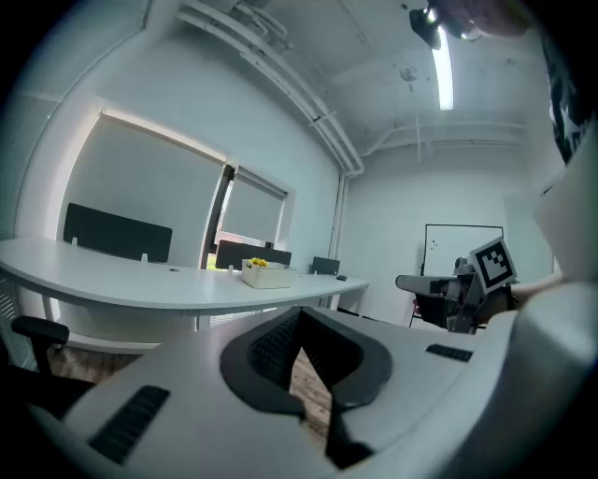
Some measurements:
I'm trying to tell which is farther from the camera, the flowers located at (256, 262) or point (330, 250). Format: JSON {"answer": "point (330, 250)"}
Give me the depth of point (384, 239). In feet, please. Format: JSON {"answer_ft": 7.1}
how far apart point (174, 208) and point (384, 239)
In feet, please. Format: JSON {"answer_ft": 9.0}
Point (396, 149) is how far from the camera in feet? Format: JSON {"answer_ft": 7.3}
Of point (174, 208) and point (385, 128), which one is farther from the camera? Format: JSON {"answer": "point (385, 128)"}
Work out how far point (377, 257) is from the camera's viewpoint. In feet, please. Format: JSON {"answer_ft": 7.2}
